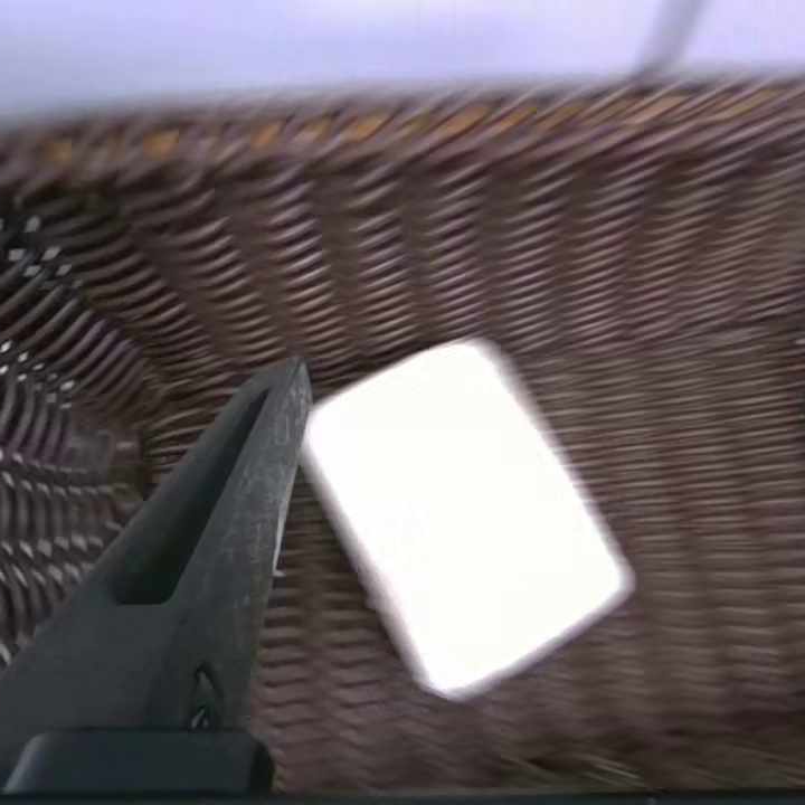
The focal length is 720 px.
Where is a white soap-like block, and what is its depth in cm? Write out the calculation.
Location: (456, 515)
Edges: (379, 370), (542, 658)
Span in the image = sqrt((542 - 379)^2 + (658 - 370)^2) = 331 px
Physical span ≈ 9.1 cm
Distance = focal length * physical span / span in the image = 720 * 9.1 / 331 = 19.8 cm
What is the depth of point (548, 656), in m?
0.219
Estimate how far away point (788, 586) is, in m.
0.232
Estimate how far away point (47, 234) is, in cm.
15.2
